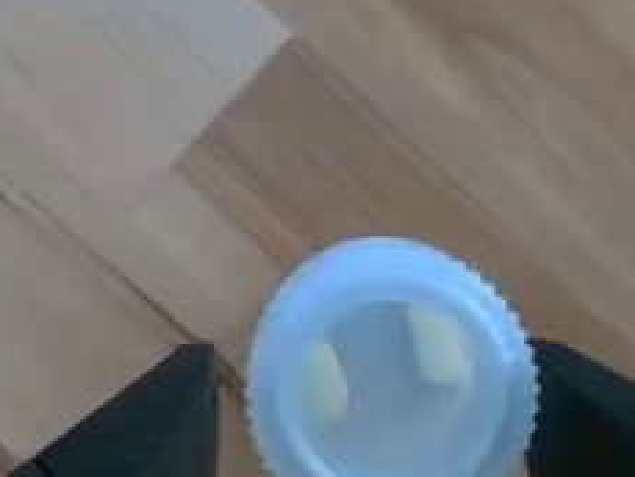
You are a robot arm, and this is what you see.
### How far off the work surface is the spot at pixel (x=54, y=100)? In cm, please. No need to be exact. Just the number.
0

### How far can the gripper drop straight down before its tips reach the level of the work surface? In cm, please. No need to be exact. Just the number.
5

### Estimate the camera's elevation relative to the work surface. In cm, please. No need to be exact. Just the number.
16

